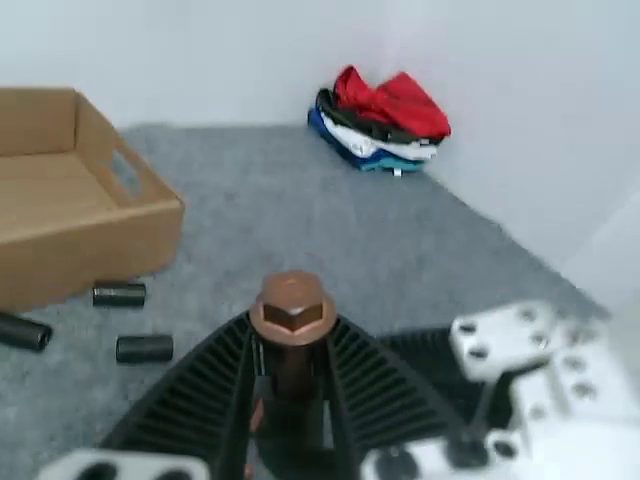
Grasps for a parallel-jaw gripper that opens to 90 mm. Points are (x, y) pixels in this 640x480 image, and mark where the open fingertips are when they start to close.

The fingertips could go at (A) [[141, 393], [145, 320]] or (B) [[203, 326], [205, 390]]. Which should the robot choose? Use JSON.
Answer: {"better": "A", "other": "misses"}

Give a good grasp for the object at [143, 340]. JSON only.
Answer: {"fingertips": [[143, 331], [144, 378]]}

